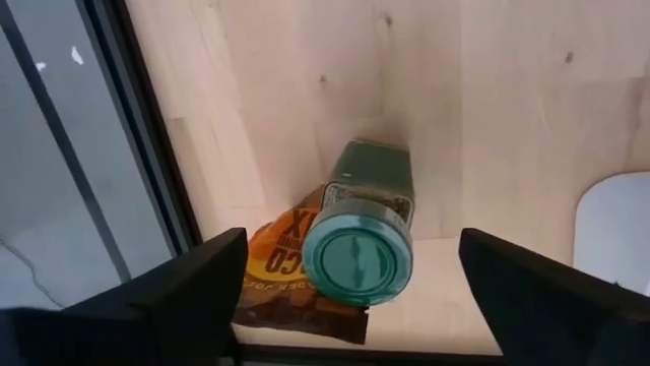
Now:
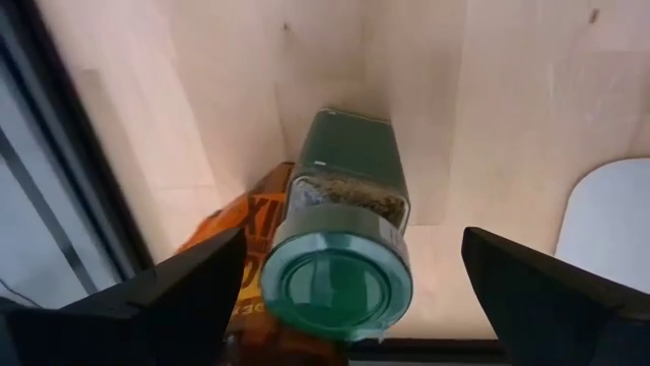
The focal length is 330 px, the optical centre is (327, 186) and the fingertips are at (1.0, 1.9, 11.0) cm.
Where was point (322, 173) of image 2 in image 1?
[347, 181]
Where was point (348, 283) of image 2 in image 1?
[365, 254]
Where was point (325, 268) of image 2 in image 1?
[348, 242]
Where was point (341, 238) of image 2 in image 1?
[359, 219]
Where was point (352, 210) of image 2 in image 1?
[367, 202]
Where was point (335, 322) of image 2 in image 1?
[357, 288]
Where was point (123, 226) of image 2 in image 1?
[191, 236]
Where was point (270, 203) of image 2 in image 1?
[311, 215]
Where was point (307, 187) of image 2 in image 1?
[335, 191]
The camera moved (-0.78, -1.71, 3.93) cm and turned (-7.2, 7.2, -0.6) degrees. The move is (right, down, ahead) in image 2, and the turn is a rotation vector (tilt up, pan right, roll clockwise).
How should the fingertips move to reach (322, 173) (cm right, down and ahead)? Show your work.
Same point in image 1: (347, 181)
Lens distortion: small
Corrected for the turn = (347, 181) rotated by (7.2, -7.2, 0.6) degrees = (306, 139)
Parallax in y = 139 - 173 = -34 px
Pixels from centre = 139 - 186 = -47 px
Depth = (focal length * move down - pixels from centre * move ahead) / parallax = (330 * (-1.71) - (-47) * 3.93) / (-34) = (-564.3 - (-184.71)) / (-34) = -379.59 / (-34) = 11.2 cm
Right of the camera = (x - centre x) * depth / focal length = (322 - 327) * 11.2 / 330 = -0.2 cm
Down from the camera = (y - centre y) * depth / focal length = (173 - 186) * 11.2 / 330 = -0.4 cm
From the fingertips = (right, down, depth) - fingertips = (-0.2, -0.4, 11.2) - (1.0, 1.9, 11.0) = (-1.2, -2.3, 0.2) cm
Between the fingers? no
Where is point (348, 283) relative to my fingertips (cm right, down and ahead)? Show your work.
Same point in image 1: (365, 254)
Lens distortion: small
Corrected for the turn = (365, 254) rotated by (7.2, -7.2, 0.6) degrees = (323, 211)
Parallax in y = 211 - 283 = -72 px
Pixels from centre = 211 - 186 = 25 px
Depth = (focal length * move down - pixels from centre * move ahead) / parallax = (330 * (-1.71) - 25 * 3.93) / (-72) = (-564.3 - 98.25) / (-72) = -662.55 / (-72) = 9.2 cm
Right of the camera = (x - centre x) * depth / focal length = (348 - 327) * 9.2 / 330 = 0.6 cm
Down from the camera = (y - centre y) * depth / focal length = (283 - 186) * 9.2 / 330 = 2.7 cm
From the fingertips = (right, down, depth) - fingertips = (0.6, 2.7, 9.2) - (1.0, 1.9, 11.0) = (-0.4, 0.8, -1.8) cm
Between the fingers? yes
